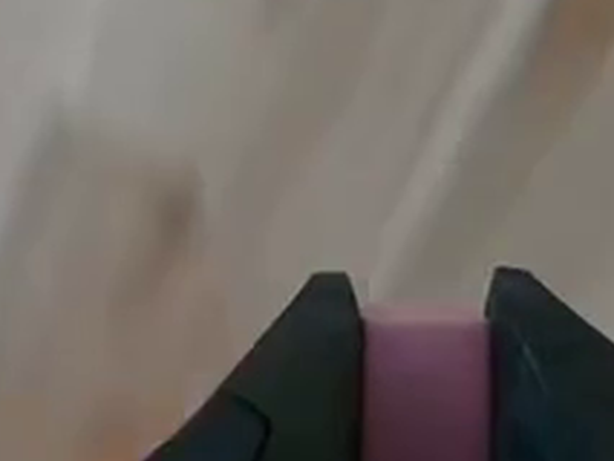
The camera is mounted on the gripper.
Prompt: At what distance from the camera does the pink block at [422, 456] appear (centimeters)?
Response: 8.6

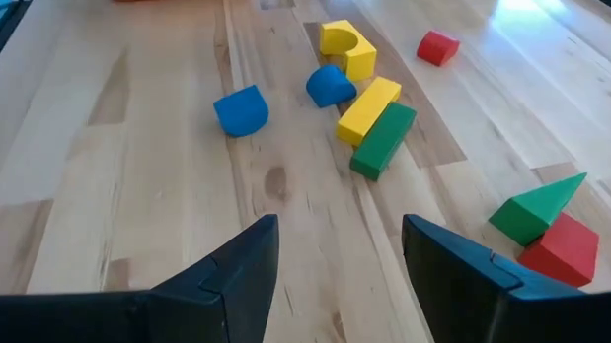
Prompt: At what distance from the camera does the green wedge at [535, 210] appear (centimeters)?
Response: 19.0

